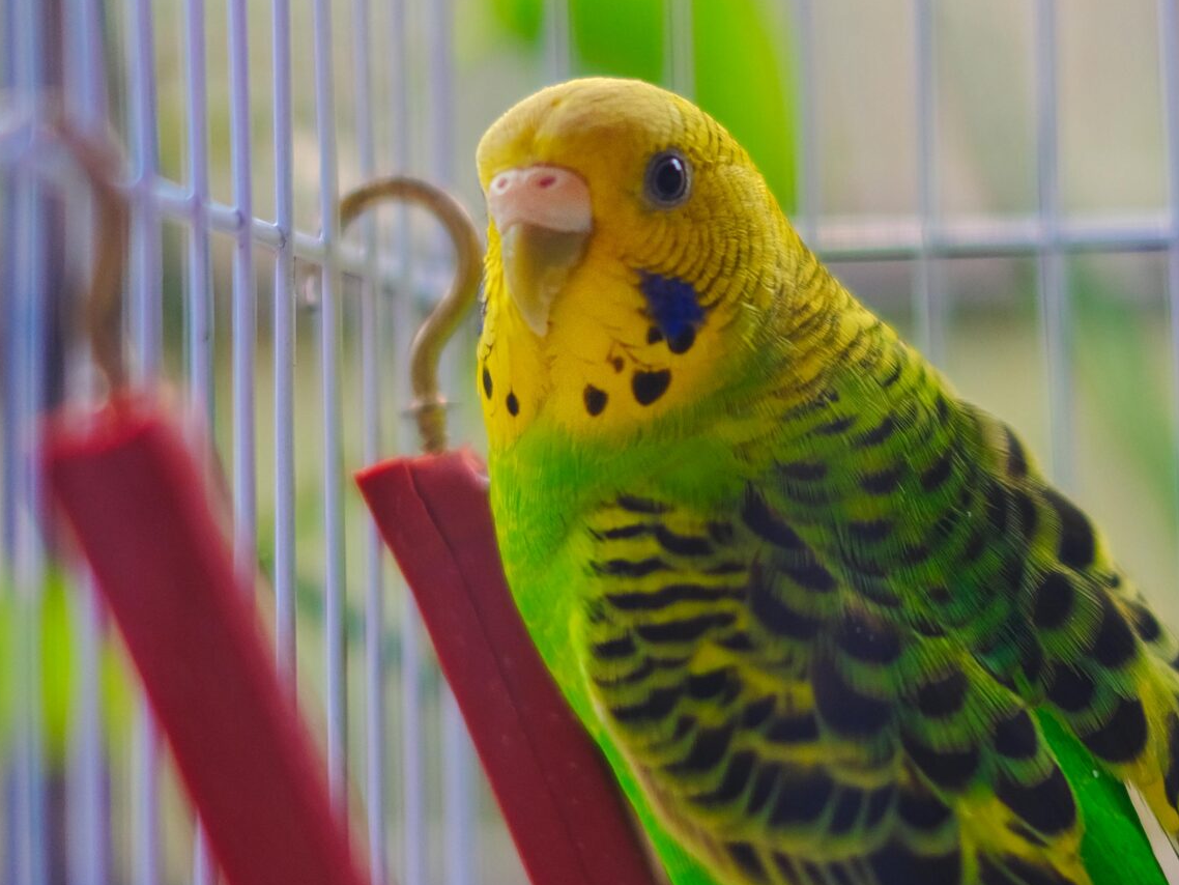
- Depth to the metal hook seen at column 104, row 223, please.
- 16.4 cm
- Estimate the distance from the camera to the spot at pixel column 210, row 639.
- 17.6 cm
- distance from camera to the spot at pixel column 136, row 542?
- 17.5 cm
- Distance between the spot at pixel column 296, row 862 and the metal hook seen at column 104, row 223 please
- 5.1 cm
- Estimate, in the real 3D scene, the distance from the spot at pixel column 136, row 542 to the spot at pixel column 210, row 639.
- 0.9 cm
